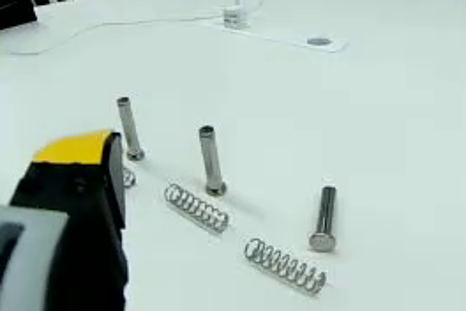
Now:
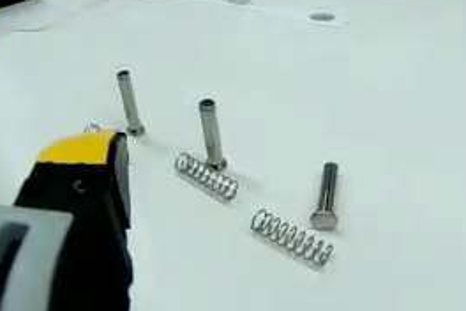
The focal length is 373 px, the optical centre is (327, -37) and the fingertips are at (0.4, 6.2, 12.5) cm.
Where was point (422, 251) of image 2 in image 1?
[419, 271]
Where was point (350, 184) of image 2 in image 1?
[348, 207]
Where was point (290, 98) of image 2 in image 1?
[287, 122]
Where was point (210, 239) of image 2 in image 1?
[203, 268]
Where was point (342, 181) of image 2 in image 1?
[340, 204]
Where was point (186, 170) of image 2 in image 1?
[175, 201]
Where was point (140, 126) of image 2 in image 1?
[140, 151]
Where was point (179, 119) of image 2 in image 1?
[178, 145]
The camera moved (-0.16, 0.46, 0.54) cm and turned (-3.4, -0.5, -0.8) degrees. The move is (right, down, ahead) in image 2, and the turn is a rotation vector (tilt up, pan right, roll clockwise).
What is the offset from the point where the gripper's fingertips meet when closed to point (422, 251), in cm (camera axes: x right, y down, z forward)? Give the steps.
Match in image 1: (419, 271)
Lens distortion: too large to triangulate
Estimated depth ≈ 16.6 cm
Right of the camera ≈ 5.6 cm
Down from the camera ≈ 17.0 cm
From the fingertips = (right, down, depth) − fingertips = (5.6, 17.0, 16.6) − (0.4, 6.2, 12.5) = (5.2, 10.8, 4.1) cm
Is that point where the fingertips would close? no
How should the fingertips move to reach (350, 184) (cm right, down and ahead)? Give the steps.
Match in image 1: (348, 207)
Lens distortion: too large to triangulate
Estimated depth ≈ 23.2 cm
Right of the camera ≈ 1.6 cm
Down from the camera ≈ 15.8 cm
From the fingertips = (right, down, depth) − fingertips = (1.6, 15.8, 23.2) − (0.4, 6.2, 12.5) = (1.2, 9.6, 10.7) cm
Is that point where the fingertips would close? no
